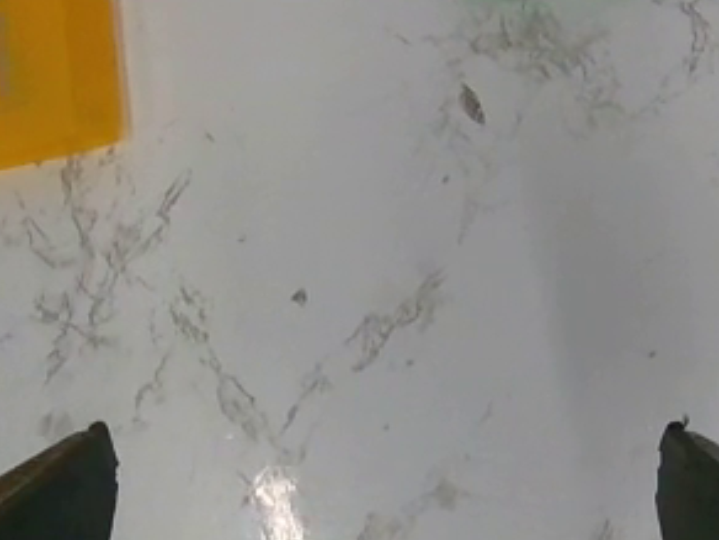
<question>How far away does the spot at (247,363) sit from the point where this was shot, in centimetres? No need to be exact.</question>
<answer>31 centimetres.</answer>
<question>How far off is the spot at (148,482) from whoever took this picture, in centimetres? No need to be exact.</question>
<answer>32 centimetres.</answer>
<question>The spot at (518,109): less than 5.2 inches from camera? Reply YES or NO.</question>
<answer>NO.</answer>
